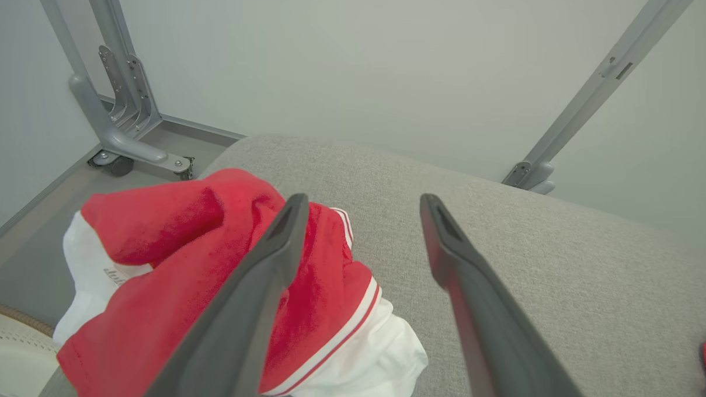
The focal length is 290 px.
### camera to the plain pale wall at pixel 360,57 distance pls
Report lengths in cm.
50.9 cm, roughly.

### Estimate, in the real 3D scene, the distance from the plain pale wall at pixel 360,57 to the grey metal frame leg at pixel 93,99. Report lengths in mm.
Just about 549 mm.

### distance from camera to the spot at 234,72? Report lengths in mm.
Around 560 mm.

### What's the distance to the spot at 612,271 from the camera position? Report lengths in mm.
Around 297 mm.

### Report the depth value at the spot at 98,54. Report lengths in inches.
Close to 21.3 in.

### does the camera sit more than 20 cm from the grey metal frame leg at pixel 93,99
yes

